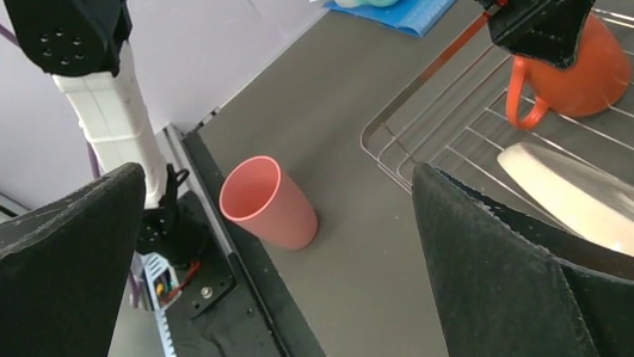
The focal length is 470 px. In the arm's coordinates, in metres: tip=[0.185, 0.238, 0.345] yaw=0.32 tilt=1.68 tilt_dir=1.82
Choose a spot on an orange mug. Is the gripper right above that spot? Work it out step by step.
Orange mug: at (583, 90)
Where the gripper would land: below the picture
Offset right in the picture ≈ 0.159 m
Offset up in the picture ≈ 0.223 m
Picture right, in the arm's axes = (cos(yaw), sin(yaw)) = (cos(0.32), sin(0.32)) = (0.949, 0.315)
Picture up, in the arm's axes = (-sin(yaw), cos(yaw)) = (-0.315, 0.949)
Move = offset right · picture right + offset up · picture up = 0.159 · (0.949, 0.315) + 0.223 · (-0.315, 0.949) = (0.081, 0.262) m
Goal = tip + move = (0.185, 0.238) + (0.081, 0.262) = (0.266, 0.500) m
Distance to move = √(0.081² + 0.262²) = 0.274 m
Lined up (within 0.02 m)? 0.274 ≥ 0.02, so no
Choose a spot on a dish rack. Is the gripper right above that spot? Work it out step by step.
Dish rack: at (448, 123)
Where the gripper would land: below the picture
Offset right in the picture ≈ 0.035 m
Offset up in the picture ≈ 0.291 m
Picture right, in the arm's axes = (cos(yaw), sin(yaw)) = (cos(0.32), sin(0.32)) = (0.949, 0.315)
Picture up, in the arm's axes = (-sin(yaw), cos(yaw)) = (-0.315, 0.949)
Move = offset right · picture right + offset up · picture up = 0.035 · (0.949, 0.315) + 0.291 · (-0.315, 0.949) = (-0.058, 0.287) m
Goal = tip + move = (0.185, 0.238) + (-0.058, 0.287) = (0.127, 0.525) m
Distance to move = √((-0.058)² + 0.287²) = 0.293 m
Lined up (within 0.02 m)? 0.293 ≥ 0.02, so no
